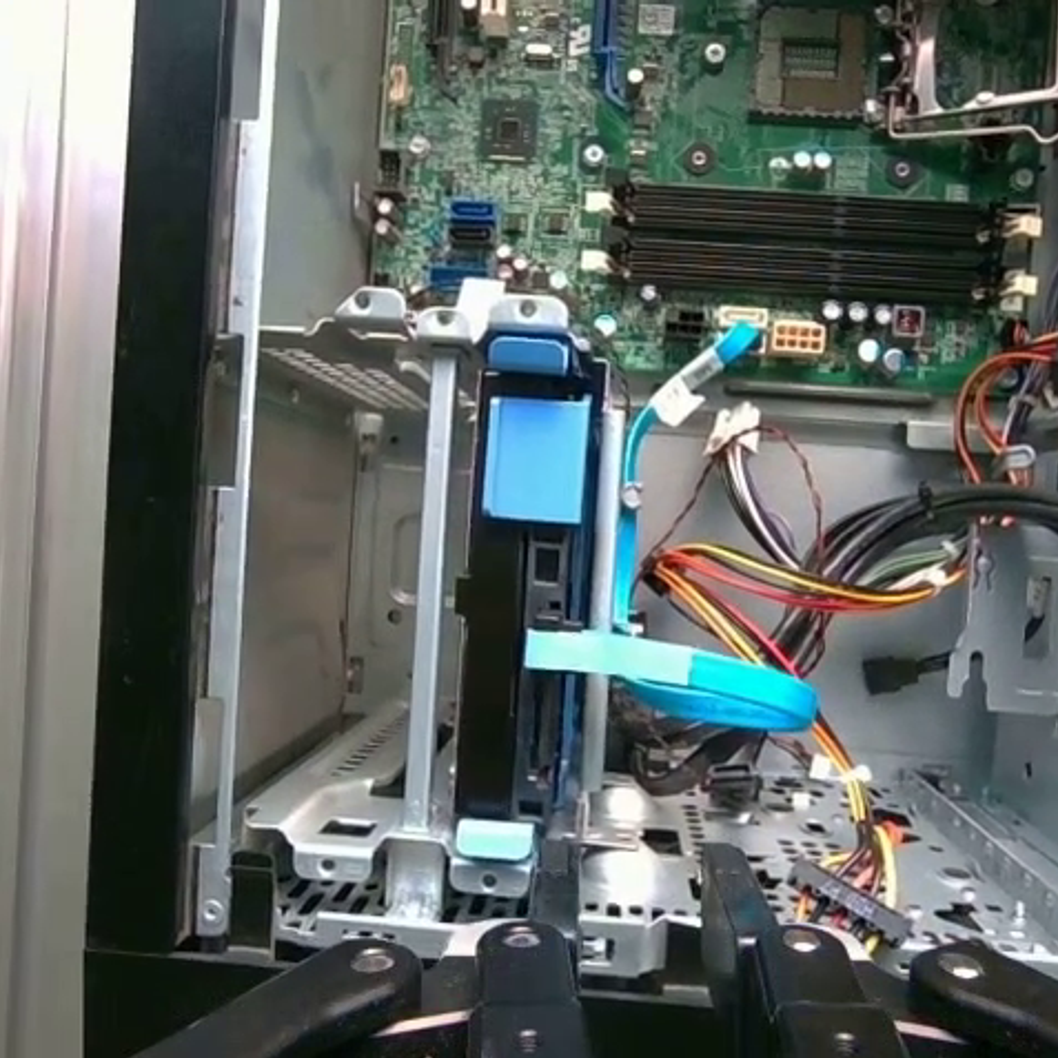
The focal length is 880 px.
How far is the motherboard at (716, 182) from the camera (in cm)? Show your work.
Physical size ~ 24.2 cm
Opposite edges: (380, 164), (1033, 199)
Apparent size = sqrt((1033 - 380)**2 + (199 - 164)**2) = 654 px
Distance = focal length * physical size / apparent size = 880 * 24.2 / 654 = 32.6 cm
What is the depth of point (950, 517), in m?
0.28
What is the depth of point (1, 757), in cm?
36.2
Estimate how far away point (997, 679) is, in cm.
28.4
